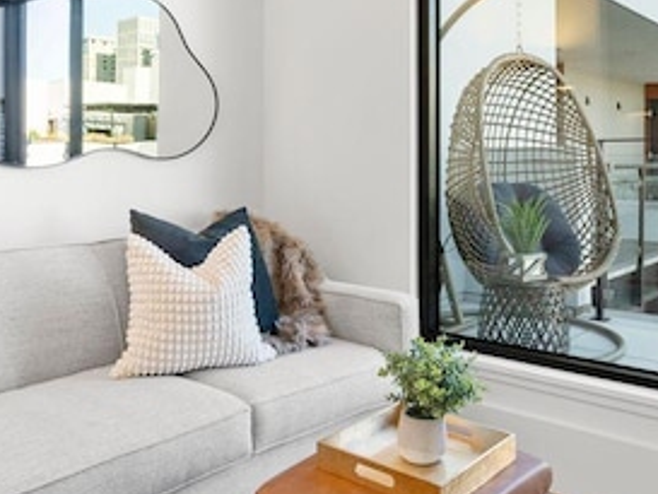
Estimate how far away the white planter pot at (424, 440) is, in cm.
151.1
